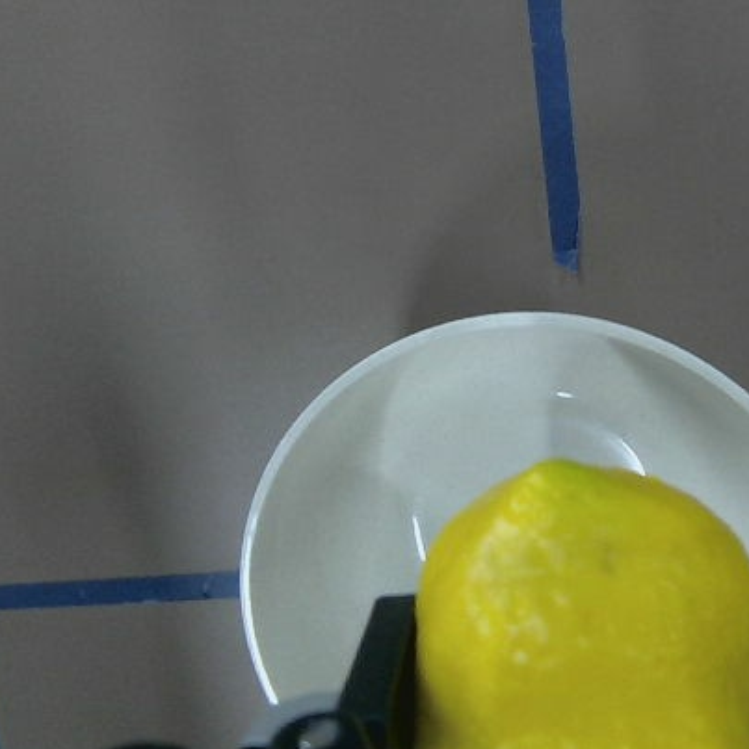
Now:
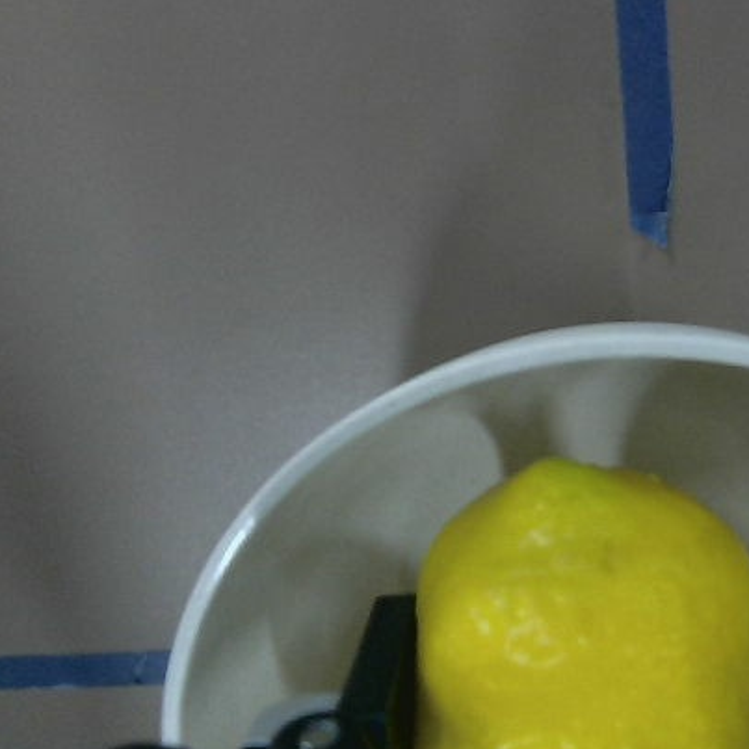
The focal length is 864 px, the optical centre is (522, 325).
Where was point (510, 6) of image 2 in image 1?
[469, 114]
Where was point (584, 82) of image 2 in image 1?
[519, 164]
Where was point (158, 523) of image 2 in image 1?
[224, 474]
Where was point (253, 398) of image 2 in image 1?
[294, 382]
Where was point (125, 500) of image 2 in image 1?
[200, 458]
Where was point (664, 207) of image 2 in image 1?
[575, 246]
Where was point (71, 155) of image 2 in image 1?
[174, 213]
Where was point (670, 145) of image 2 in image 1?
[577, 205]
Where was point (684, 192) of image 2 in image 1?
[588, 236]
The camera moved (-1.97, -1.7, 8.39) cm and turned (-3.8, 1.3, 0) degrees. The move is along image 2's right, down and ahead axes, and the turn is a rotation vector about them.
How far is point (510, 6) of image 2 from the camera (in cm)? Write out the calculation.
Match in image 1: (469, 114)
Lens distortion: small
With the camera's turn undone = (469, 114) rotated by (3.8, -1.3, 0) degrees = (448, 52)
Shift in x = 448 - 510 = -62 px
Pixels from centre = 448 - 522 = -74 px
Depth = (focal length * move right - pixels from centre * move ahead) / shift = (864 * (-1.97) - (-74) * 8.39) / (-62) = (-1702.08 - (-620.86)) / (-62) = -1081.22 / (-62) = 17.4 cm
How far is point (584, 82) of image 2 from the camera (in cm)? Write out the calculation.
Match in image 1: (519, 164)
Lens distortion: small
With the camera's turn undone = (519, 164) rotated by (3.8, -1.3, 0) degrees = (499, 104)
Shift in x = 499 - 584 = -85 px
Pixels from centre = 499 - 522 = -23 px
Depth = (focal length * move right - pixels from centre * move ahead) / shift = (864 * (-1.97) - (-23) * 8.39) / (-85) = (-1702.08 - (-192.97)) / (-85) = -1509.11 / (-85) = 17.8 cm
